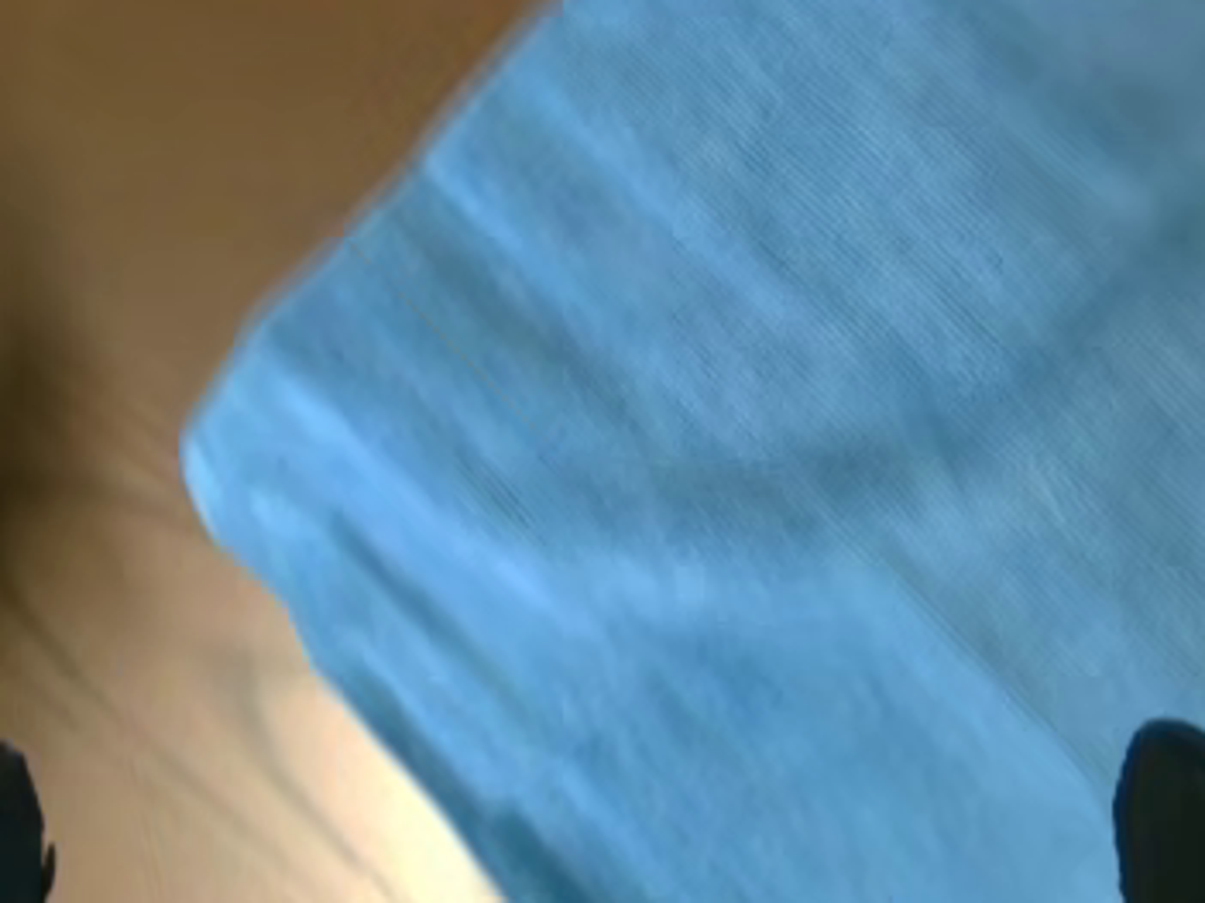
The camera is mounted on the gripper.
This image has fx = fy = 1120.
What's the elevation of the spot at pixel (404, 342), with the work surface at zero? It's 0.0cm up.
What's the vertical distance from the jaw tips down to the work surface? I'd estimate 20.6cm.
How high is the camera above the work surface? The camera is at 29.6cm.
